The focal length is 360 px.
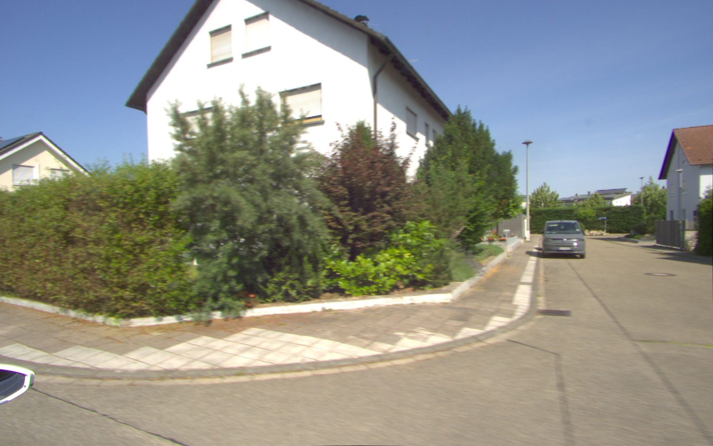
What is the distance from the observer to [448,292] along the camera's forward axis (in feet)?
23.9

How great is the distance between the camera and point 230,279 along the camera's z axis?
5703 mm

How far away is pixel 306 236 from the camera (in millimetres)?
6289

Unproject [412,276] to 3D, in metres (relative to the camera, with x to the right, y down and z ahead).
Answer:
(1.16, 0.94, 7.67)

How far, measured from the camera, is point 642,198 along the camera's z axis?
62446 mm

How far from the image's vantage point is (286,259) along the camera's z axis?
6411 mm

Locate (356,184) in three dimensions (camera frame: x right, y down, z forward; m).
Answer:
(-0.01, -0.83, 6.87)

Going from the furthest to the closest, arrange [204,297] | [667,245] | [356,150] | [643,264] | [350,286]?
[667,245]
[643,264]
[356,150]
[350,286]
[204,297]

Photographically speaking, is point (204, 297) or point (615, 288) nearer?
point (204, 297)

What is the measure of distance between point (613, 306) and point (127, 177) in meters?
8.58

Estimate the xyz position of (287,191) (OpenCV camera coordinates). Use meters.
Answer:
(-1.17, -0.63, 6.20)

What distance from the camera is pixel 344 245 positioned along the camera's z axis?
7.72 metres

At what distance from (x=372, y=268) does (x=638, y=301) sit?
5.50 meters

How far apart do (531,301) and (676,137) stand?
42883mm

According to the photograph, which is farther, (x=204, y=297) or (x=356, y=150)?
(x=356, y=150)

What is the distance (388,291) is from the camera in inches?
279

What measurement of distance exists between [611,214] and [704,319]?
6049 cm

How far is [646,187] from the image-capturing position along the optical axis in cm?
6388

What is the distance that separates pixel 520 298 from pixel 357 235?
3820mm

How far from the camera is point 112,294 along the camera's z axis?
5259mm

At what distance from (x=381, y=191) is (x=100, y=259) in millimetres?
4844

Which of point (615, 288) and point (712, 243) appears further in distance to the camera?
point (712, 243)

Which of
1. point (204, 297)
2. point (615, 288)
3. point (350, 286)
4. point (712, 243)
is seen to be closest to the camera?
point (204, 297)
